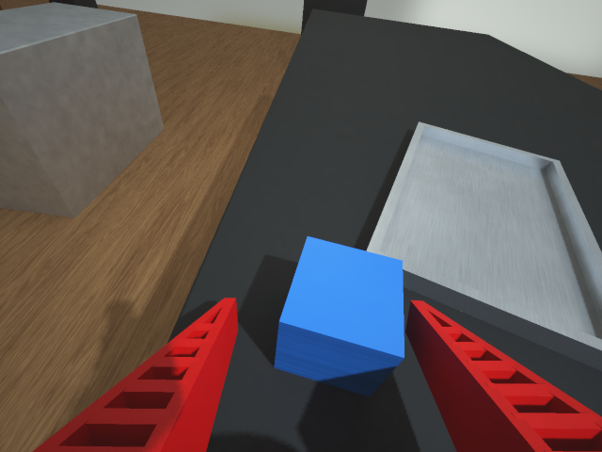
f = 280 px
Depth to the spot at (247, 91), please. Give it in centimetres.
216.9 cm

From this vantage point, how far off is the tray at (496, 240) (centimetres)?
19.4 cm

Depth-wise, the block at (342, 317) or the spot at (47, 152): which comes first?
the block at (342, 317)

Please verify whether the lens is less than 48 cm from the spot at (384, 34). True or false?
false

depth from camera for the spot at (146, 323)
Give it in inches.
31.8 in

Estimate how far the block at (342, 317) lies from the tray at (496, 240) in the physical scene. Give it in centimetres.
15.6 cm

